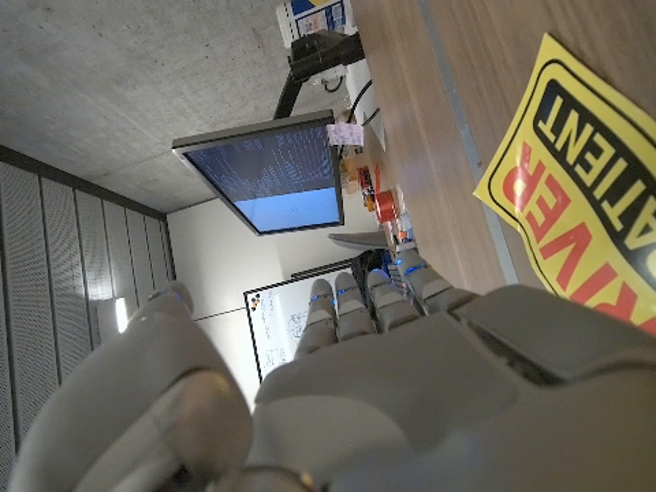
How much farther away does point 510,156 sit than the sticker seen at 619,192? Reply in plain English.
0.2 ft farther.
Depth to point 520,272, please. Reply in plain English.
Point 520,272 sits about 0.8 ft away.
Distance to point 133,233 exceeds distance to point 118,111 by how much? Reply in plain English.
Around 2.3 ft deeper.
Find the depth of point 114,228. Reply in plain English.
6.0 ft or so.
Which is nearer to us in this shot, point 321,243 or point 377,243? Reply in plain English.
The nearer one is point 377,243.
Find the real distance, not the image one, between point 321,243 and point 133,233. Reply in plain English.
I get 4.5 ft.
